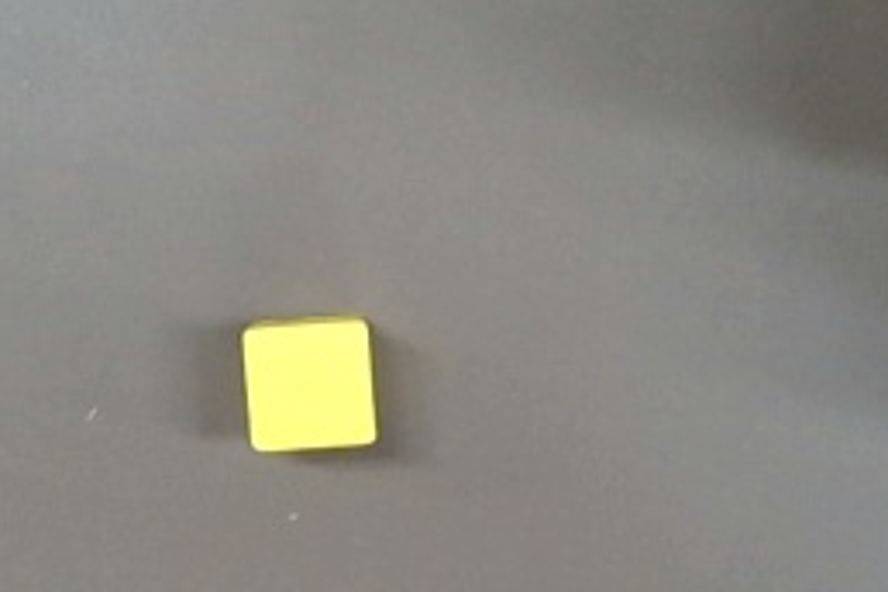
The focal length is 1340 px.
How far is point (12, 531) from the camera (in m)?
0.59
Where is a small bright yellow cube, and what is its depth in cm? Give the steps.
Pixel: (308, 370)
Endpoints: (304, 321), (314, 448)
Size in the image = √((314 − 304)² + (448 − 321)²) = 127 px
Real size ≈ 5.1 cm
Distance = focal length × real size ÷ size in the image = 1340 × 5.1 ÷ 127 = 53.8 cm
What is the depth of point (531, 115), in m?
0.56
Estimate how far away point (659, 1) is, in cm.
55.1
